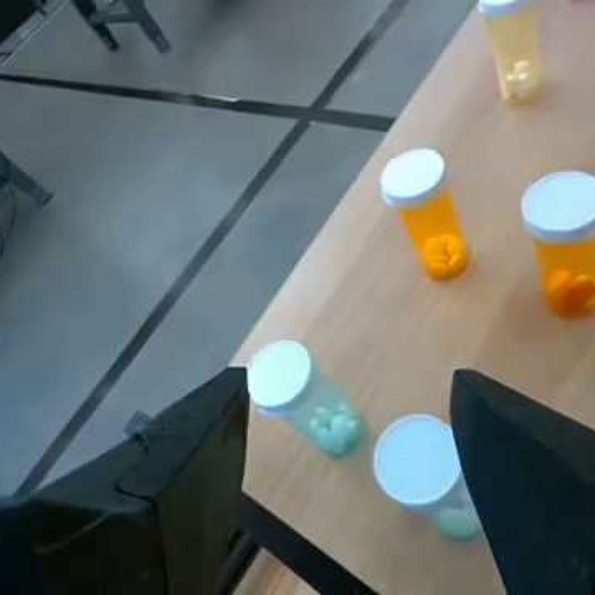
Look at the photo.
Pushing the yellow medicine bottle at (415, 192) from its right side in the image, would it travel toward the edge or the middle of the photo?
the middle
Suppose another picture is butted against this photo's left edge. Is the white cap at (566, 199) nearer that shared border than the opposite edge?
no
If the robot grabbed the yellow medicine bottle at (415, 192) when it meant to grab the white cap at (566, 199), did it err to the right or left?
left
